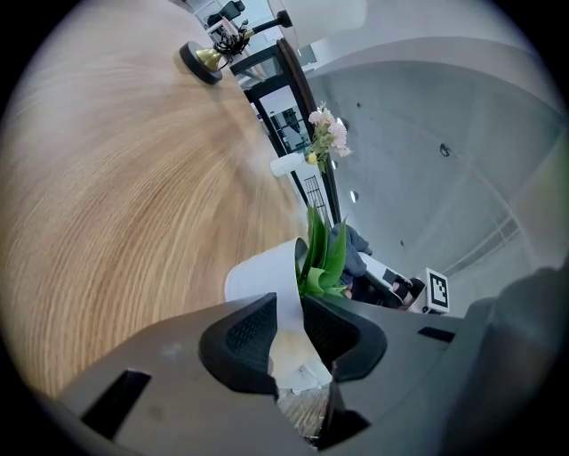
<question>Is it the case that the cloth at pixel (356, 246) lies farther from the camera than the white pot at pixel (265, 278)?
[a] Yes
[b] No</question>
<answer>[a]</answer>
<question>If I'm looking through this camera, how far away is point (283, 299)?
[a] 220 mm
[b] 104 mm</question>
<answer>[b]</answer>
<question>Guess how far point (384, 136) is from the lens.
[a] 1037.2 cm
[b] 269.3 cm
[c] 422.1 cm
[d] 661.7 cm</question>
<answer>[b]</answer>
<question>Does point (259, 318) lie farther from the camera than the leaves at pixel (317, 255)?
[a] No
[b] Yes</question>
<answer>[a]</answer>
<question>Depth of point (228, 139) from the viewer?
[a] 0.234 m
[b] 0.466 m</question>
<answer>[a]</answer>
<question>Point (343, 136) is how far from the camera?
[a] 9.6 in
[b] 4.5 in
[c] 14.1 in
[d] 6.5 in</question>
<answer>[c]</answer>
